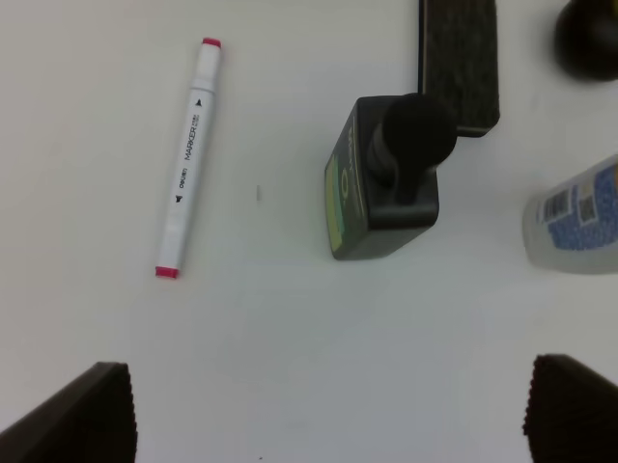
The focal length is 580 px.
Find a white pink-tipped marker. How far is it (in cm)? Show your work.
Pixel: (187, 158)
Opposite edges: (168, 276), (214, 40)
Size in pixels = sqrt((214 - 168)**2 + (276 - 40)**2) = 240 px
Physical size ~ 15.0 cm
Distance = focal length * physical size / size in pixels = 580 * 15.0 / 240 = 36.2 cm
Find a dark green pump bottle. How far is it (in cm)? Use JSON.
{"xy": [386, 178], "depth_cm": 25.5}
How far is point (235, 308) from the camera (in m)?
0.345
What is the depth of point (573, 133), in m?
0.403
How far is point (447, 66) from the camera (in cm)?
38.1
